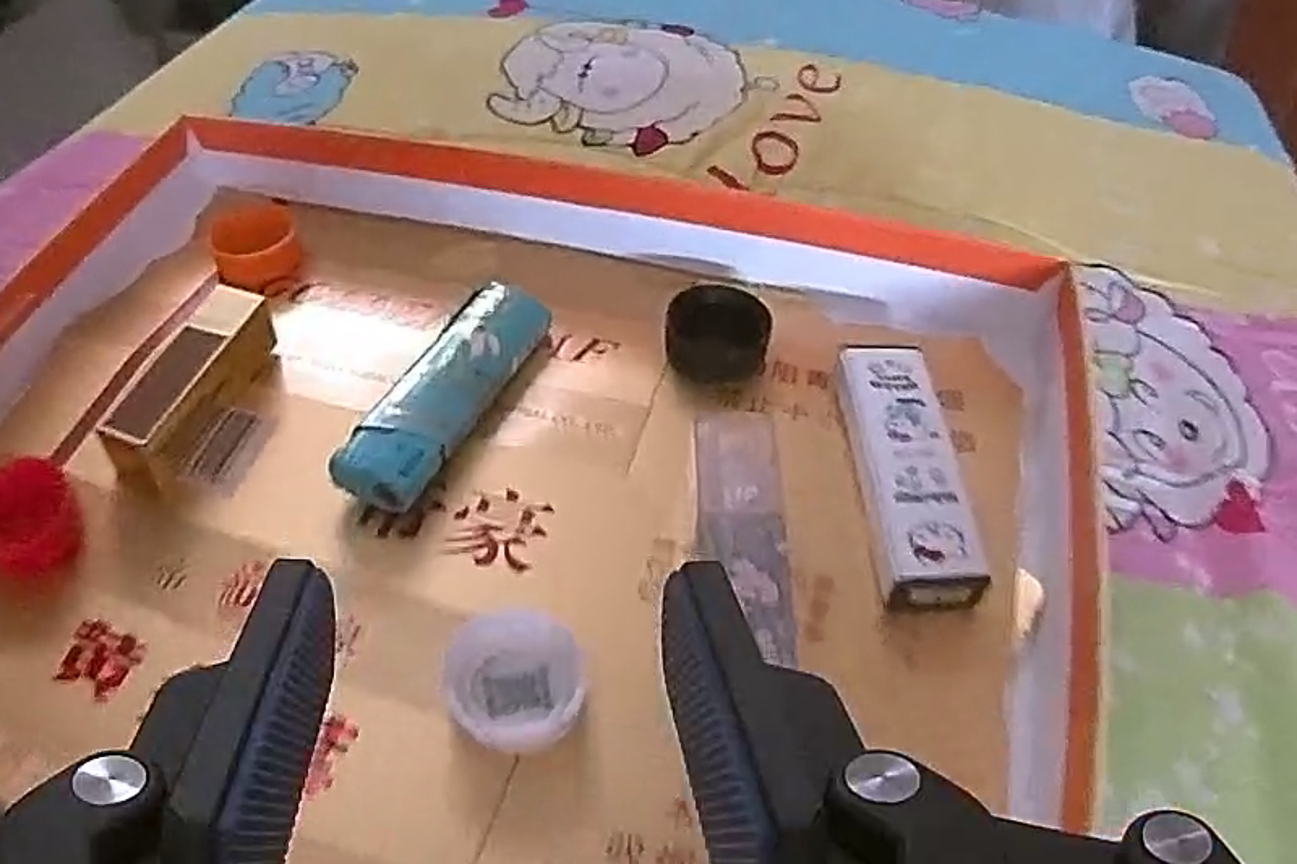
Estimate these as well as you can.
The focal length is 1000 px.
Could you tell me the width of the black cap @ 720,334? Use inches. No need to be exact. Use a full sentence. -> The real-world width of the black cap @ 720,334 is close to 1 inch.
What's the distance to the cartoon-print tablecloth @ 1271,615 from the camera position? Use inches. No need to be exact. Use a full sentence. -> The cartoon-print tablecloth has a depth from the camera of 8 inches.
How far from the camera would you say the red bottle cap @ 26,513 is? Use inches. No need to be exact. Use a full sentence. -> The z-distance from the camera to the red bottle cap @ 26,513 is 9 inches.
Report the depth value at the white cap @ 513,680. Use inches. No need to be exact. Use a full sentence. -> In this image, the depth of the white cap @ 513,680 is roughly 8 inches.
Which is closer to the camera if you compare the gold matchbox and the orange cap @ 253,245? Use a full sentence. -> For the gold matchbox versus the orange cap @ 253,245, closer to the camera is the gold matchbox.
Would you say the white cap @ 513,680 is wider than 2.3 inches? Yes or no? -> No.
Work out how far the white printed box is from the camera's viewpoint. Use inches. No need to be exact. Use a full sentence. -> The distance between the lens and the white printed box is 9 inches.
